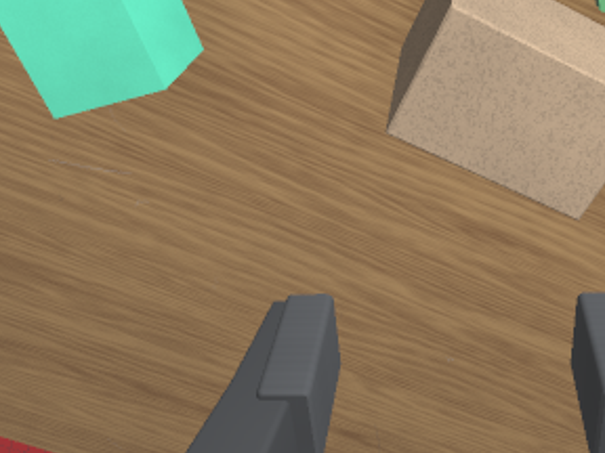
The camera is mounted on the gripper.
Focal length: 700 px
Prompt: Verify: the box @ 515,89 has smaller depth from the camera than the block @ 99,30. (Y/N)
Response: Y

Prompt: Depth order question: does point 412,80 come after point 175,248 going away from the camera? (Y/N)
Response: N

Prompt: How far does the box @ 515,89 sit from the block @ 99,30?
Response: 5.7 inches

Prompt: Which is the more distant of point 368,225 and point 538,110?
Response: Point 368,225

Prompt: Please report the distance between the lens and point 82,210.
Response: 14.0 inches

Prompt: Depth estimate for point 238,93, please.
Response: 12.1 inches

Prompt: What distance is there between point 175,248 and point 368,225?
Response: 3.7 inches

